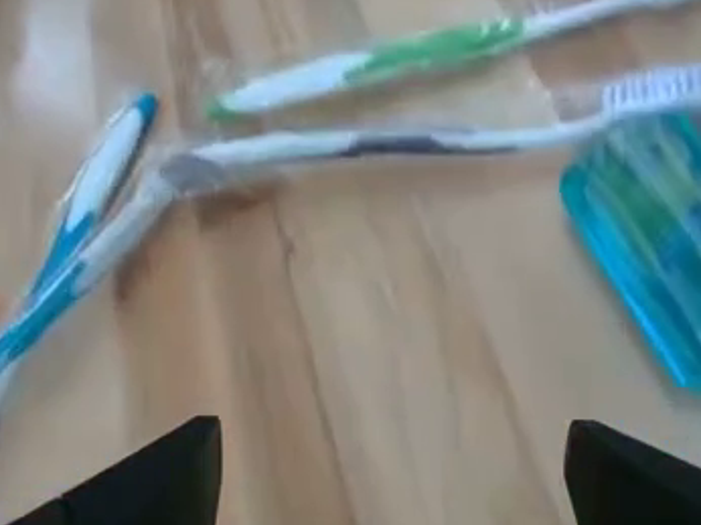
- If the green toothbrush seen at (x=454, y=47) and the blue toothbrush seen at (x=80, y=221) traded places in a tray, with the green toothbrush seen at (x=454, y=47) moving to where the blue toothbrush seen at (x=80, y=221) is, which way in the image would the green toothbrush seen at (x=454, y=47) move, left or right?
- left
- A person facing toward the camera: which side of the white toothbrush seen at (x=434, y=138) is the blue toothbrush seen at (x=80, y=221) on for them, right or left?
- right
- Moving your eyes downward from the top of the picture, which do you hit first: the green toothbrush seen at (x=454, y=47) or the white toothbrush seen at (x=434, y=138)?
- the green toothbrush
